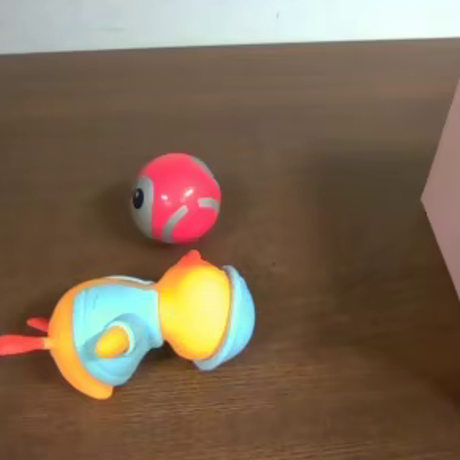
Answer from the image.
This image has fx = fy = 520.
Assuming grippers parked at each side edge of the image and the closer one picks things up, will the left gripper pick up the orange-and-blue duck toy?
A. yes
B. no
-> A
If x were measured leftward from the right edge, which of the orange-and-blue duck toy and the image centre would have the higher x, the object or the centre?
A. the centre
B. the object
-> B
